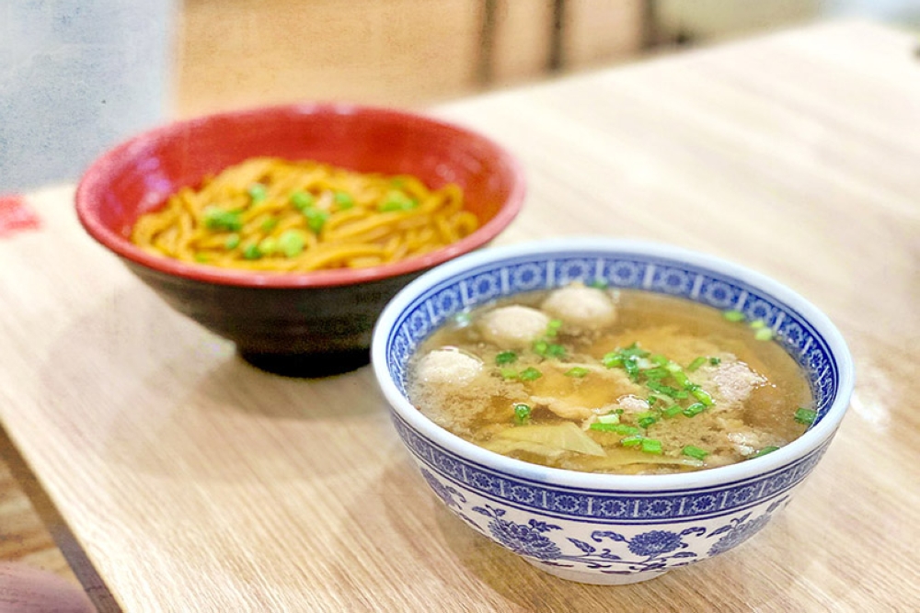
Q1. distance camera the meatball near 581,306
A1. The camera's distance to the meatball near 581,306 comes out to 556 millimeters.

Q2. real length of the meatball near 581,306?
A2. The actual length of the meatball near 581,306 is close to 29 millimeters.

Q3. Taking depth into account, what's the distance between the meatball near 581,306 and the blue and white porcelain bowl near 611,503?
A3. The 3D distance between the meatball near 581,306 and the blue and white porcelain bowl near 611,503 comes to 132 millimeters.

